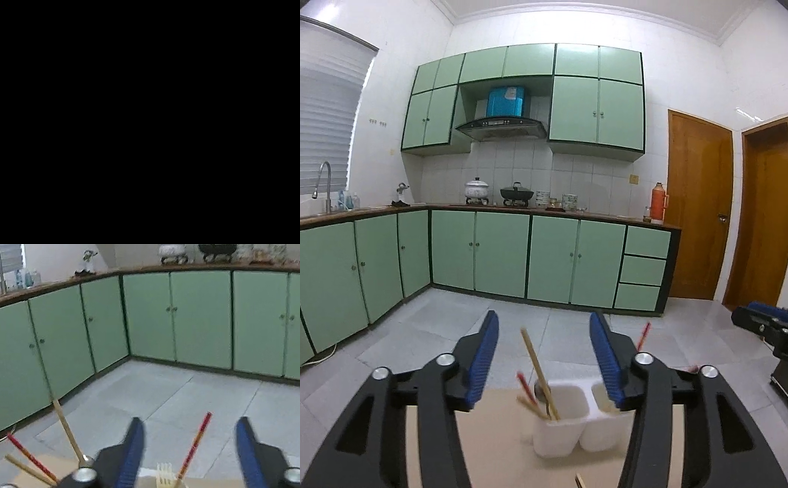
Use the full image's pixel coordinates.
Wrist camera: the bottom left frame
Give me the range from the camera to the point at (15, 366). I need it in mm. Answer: Its depth is about 1480 mm.
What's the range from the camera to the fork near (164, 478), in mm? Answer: About 314 mm.
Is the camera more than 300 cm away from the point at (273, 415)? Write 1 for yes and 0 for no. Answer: 0
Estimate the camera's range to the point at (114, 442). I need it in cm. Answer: 137.7 cm, roughly.
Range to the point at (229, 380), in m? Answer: Approximately 1.831 m.
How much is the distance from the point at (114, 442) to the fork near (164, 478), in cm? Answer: It's about 111.5 cm.
